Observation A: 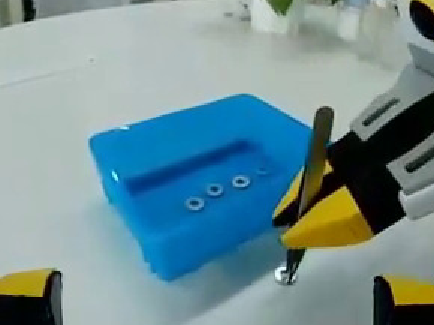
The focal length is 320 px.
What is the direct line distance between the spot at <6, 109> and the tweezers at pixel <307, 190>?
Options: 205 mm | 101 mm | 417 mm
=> 417 mm
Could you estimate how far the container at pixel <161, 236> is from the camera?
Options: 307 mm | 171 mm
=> 171 mm
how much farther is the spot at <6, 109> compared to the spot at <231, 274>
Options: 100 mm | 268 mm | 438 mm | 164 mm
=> 164 mm
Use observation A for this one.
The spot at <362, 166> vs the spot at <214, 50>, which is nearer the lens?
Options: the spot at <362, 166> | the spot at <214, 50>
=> the spot at <362, 166>
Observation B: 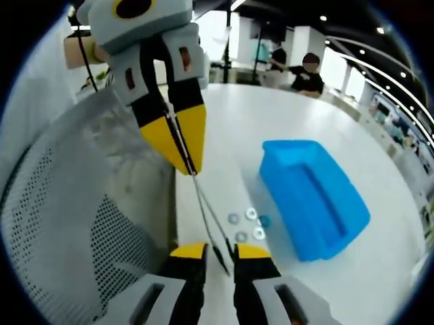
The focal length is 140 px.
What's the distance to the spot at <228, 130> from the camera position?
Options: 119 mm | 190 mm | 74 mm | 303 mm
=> 303 mm
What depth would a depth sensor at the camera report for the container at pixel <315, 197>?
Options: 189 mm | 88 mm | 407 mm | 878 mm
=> 189 mm
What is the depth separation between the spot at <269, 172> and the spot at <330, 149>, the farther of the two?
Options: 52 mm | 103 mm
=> 103 mm
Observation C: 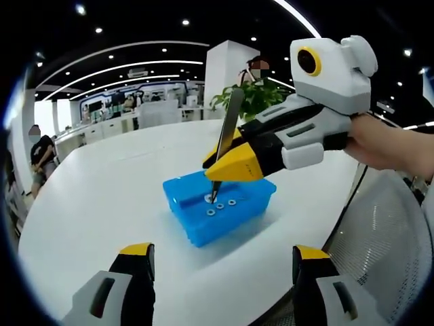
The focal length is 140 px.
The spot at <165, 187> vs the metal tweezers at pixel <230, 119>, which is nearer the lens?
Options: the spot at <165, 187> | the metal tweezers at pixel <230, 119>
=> the metal tweezers at pixel <230, 119>
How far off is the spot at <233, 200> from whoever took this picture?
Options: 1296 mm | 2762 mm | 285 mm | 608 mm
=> 285 mm
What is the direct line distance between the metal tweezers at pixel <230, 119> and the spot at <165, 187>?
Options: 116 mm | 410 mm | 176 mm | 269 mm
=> 176 mm
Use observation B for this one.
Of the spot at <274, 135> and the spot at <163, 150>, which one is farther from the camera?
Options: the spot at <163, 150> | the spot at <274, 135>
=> the spot at <274, 135>
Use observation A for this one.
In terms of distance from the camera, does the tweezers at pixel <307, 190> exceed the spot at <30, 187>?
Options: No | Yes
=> No
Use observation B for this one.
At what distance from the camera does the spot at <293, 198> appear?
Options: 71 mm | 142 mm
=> 142 mm
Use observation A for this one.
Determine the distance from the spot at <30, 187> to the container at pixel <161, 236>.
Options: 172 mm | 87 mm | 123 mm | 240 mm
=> 172 mm
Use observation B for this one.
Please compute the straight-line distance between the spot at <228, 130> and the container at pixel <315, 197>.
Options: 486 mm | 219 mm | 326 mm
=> 219 mm
